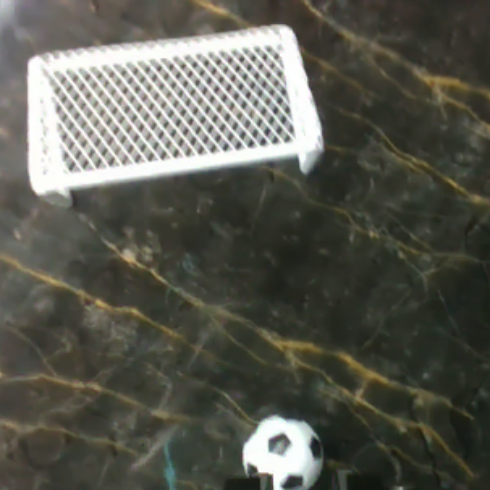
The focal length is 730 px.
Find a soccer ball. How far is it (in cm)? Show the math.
Location: (282, 447)
Opposite edges: (256, 430), (314, 481)
Size in the image = sqrt((314 - 256)**2 + (481 - 430)**2) = 77 px
Actual size ~ 3.4 cm
Depth = focal length * actual size / size in the image = 730 * 3.4 / 77 = 32.2 cm
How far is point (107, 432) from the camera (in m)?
0.335
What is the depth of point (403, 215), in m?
0.352
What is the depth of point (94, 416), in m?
0.334
